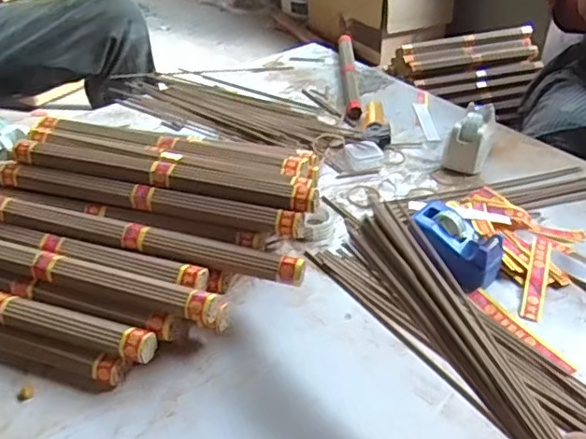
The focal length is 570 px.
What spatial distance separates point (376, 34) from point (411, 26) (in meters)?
0.129

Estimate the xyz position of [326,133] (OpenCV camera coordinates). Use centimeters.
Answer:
(4.8, -12.3, 80.8)

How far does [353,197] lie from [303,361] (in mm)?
267

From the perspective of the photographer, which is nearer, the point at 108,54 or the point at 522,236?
the point at 522,236

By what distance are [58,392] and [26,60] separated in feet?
2.543

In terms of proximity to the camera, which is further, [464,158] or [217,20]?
[217,20]

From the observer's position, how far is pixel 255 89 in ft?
3.177

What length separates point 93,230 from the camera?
21.94 inches

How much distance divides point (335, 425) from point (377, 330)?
11.3 centimetres

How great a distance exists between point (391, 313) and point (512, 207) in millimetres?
216

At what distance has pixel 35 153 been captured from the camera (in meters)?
0.595

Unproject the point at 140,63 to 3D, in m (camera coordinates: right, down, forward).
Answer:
(-0.303, -0.313, 1.155)

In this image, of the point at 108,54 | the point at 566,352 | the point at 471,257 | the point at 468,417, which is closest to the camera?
the point at 468,417

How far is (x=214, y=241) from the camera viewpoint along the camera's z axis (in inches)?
21.44

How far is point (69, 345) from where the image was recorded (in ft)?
1.646

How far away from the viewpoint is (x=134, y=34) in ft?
3.686

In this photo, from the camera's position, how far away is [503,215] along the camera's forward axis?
64.1cm

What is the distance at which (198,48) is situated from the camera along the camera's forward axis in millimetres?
2282

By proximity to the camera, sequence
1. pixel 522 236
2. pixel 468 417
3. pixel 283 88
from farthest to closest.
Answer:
pixel 283 88, pixel 522 236, pixel 468 417

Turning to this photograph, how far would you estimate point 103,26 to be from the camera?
1.083 metres

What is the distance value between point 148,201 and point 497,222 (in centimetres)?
38.4

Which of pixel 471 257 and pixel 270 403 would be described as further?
pixel 471 257

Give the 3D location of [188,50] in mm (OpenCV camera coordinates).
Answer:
(-408, -661, 2255)
